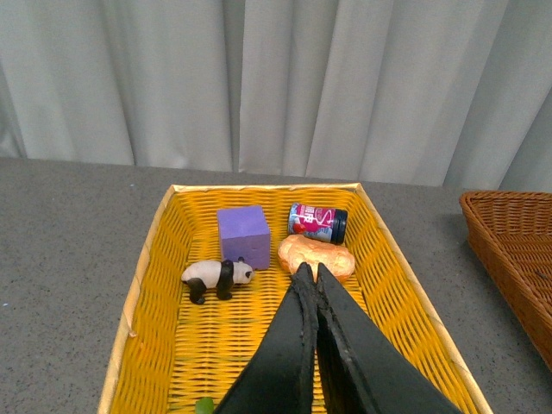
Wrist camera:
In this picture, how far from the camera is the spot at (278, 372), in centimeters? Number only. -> 6
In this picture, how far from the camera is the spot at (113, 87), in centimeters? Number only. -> 56
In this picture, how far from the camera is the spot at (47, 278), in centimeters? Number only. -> 42
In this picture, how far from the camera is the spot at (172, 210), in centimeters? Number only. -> 46
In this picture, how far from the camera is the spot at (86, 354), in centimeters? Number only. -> 34
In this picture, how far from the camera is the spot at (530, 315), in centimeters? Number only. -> 37
